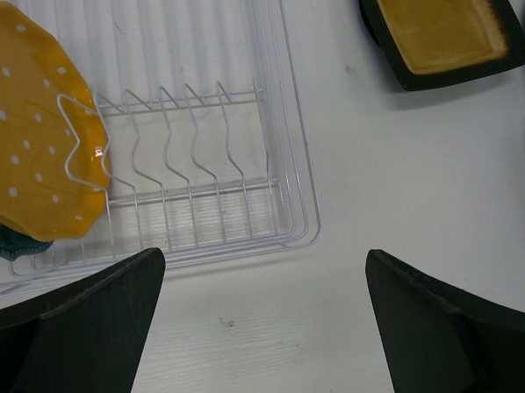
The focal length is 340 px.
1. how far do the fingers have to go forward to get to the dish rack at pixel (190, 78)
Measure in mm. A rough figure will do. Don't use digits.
three hundred fifteen millimetres
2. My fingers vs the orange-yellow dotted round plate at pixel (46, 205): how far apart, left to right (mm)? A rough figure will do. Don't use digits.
left by one hundred ninety-four millimetres
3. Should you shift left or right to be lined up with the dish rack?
left
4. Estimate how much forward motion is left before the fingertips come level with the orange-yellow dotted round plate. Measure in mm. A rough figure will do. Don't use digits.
one hundred nine millimetres
